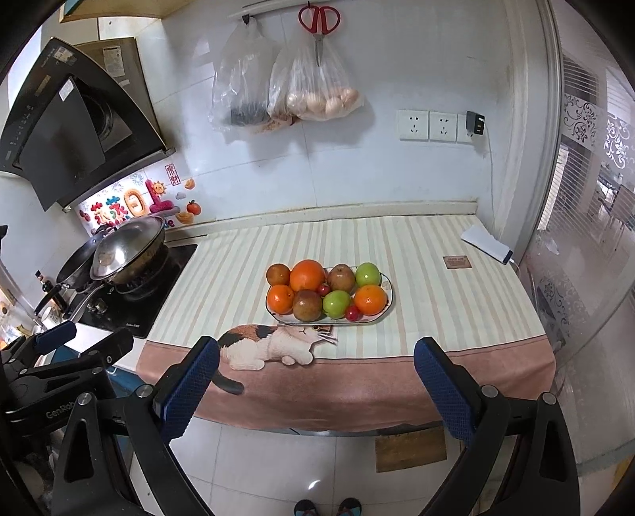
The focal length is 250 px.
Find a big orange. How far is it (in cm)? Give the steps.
Position in the image: (307, 274)
Opposite edges: (290, 275), (325, 275)
Size in the image = 325 - 290 = 35 px
True size ≈ 7.3 cm
Depth = focal length · true size / size in the image = 250 · 7.3 / 35 = 52.1 cm
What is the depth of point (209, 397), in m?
0.44
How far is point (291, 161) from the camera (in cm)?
66.4
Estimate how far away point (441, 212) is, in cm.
71.7
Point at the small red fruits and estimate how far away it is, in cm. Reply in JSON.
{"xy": [352, 313], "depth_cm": 46.0}
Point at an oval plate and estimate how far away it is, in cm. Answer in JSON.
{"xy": [387, 287], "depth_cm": 51.2}
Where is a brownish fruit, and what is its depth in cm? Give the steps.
Position in the image: (307, 305)
Opposite edges: (307, 290), (307, 322)
Size in the image = 322 - 290 = 32 px
True size ≈ 6.1 cm
Depth = focal length · true size / size in the image = 250 · 6.1 / 32 = 47.7 cm
